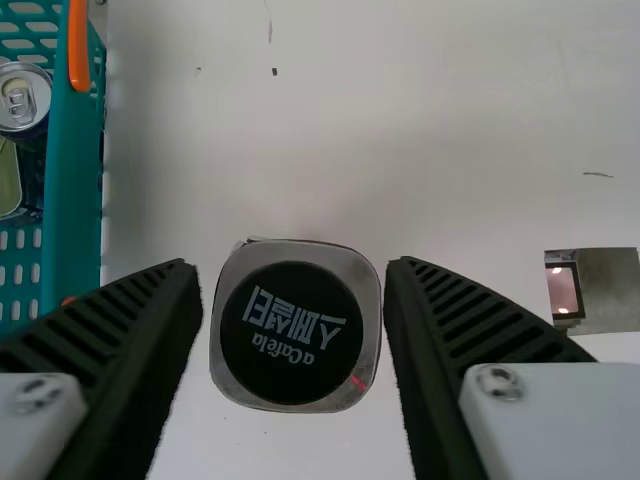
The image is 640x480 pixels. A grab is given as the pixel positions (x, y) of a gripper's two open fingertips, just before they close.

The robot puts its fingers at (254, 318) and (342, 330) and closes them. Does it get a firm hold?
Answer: No

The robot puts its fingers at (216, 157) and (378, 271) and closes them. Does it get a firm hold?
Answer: No

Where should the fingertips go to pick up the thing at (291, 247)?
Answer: [[195, 318], [401, 330]]

